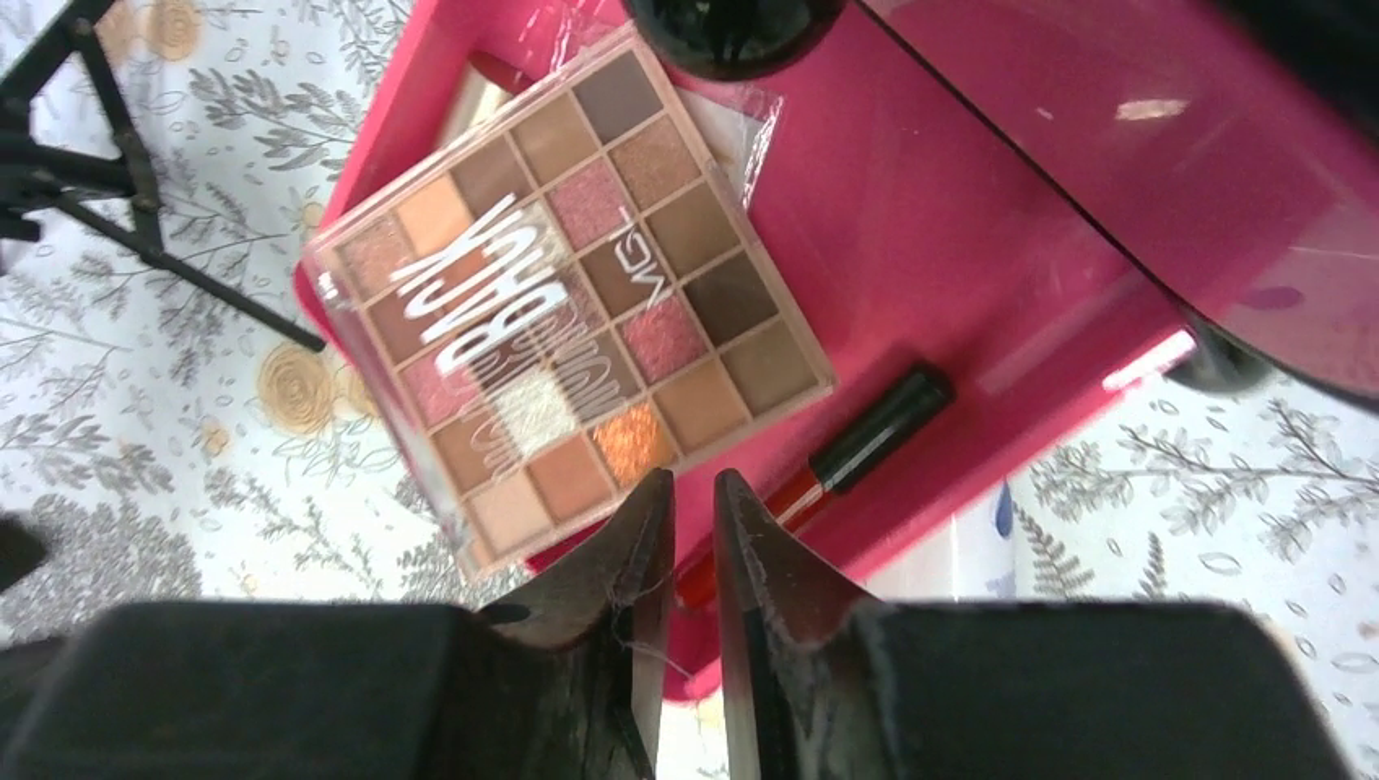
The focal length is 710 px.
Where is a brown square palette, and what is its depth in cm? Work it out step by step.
Location: (561, 293)
Edges: (394, 397), (735, 204)
Size in the image = √((735 - 394)² + (397 - 204)²) = 392 px
Physical size ≈ 10.1 cm
Distance = focal length × physical size / size in the image = 710 × 10.1 / 392 = 18.3 cm
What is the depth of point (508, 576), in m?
0.277
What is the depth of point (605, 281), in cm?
17.2
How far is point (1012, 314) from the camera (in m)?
0.158
